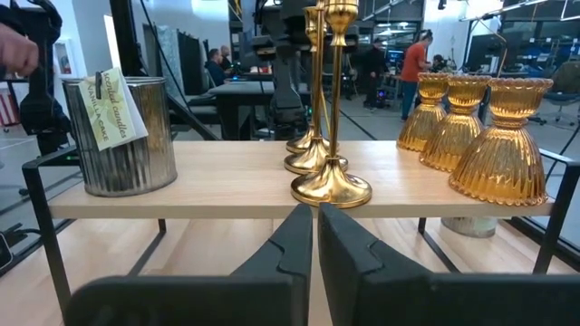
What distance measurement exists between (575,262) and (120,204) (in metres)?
0.528

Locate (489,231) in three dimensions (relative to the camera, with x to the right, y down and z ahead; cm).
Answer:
(30.9, 10.3, 44.7)

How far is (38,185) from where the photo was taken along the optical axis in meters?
0.216

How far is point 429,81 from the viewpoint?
1.099ft

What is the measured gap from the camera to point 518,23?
3964 millimetres

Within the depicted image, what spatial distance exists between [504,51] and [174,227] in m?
4.436

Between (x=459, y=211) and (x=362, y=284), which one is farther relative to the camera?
(x=459, y=211)

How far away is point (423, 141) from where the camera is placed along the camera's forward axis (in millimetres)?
361

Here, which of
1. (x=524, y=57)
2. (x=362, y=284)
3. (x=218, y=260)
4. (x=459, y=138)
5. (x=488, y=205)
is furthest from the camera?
(x=524, y=57)

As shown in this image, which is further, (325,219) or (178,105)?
(178,105)

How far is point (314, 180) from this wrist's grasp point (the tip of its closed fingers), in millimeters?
129

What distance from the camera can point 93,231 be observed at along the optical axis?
46.2 cm

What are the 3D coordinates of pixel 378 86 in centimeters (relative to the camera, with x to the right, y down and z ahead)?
(160.4, -137.5, 521.1)

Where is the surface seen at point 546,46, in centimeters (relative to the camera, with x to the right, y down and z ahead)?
(358.1, -162.2, 403.2)

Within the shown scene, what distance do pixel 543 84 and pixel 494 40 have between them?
4487 millimetres

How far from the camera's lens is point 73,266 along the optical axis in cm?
38.0

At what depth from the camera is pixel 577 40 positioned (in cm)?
399.8

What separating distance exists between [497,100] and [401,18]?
15.729 ft

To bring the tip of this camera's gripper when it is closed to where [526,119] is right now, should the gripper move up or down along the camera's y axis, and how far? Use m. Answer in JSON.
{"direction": "up", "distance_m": 0.054}

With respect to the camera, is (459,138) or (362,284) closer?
(362,284)

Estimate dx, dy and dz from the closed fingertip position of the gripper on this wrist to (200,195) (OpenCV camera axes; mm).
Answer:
(-83, 7, 135)

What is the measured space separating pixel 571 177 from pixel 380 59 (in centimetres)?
498.3

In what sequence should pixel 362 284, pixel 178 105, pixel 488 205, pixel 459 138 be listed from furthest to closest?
pixel 178 105 → pixel 459 138 → pixel 488 205 → pixel 362 284

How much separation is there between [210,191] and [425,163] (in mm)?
226

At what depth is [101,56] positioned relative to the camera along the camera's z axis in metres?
4.664

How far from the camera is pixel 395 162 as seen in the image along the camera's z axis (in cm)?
32.5

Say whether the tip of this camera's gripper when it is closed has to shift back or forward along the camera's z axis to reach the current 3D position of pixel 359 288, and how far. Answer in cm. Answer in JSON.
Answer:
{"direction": "back", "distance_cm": 4.7}
